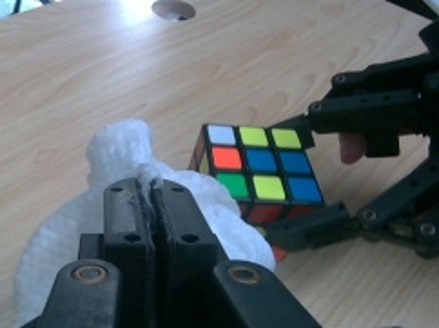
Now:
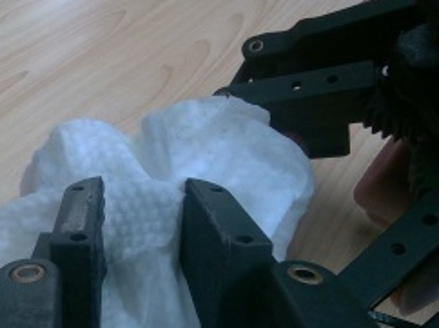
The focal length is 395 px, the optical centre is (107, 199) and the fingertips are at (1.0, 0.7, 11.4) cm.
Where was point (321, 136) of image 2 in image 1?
[379, 138]
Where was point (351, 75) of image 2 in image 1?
[398, 96]
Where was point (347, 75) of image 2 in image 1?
[396, 96]
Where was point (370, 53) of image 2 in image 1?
[412, 85]
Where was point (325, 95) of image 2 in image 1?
[381, 107]
